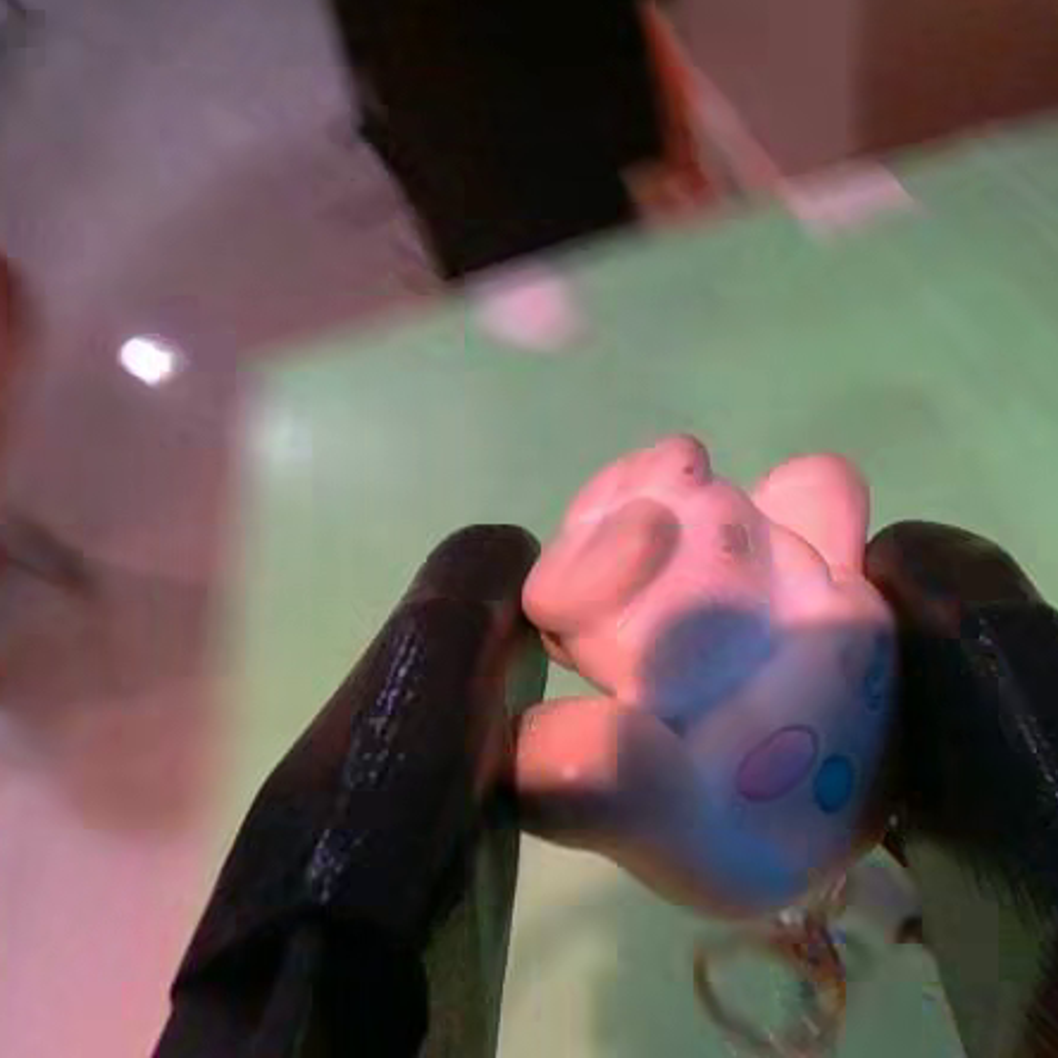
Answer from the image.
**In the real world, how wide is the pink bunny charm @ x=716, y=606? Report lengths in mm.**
Best guess: 26 mm.

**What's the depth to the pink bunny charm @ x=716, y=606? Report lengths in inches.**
It's about 2.9 in away.

